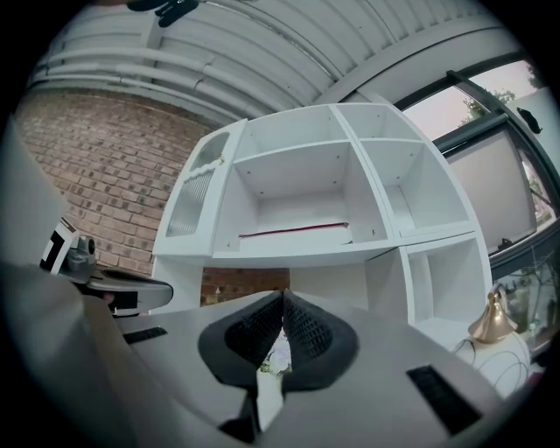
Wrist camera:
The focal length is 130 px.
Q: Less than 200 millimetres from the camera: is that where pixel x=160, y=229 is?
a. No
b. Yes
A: a
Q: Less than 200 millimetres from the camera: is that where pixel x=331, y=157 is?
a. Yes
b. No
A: b
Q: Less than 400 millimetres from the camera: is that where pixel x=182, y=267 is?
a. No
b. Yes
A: a
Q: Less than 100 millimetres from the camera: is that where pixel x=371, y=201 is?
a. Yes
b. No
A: b
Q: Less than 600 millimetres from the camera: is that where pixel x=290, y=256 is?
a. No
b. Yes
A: b
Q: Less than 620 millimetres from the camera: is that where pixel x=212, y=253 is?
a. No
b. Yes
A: b
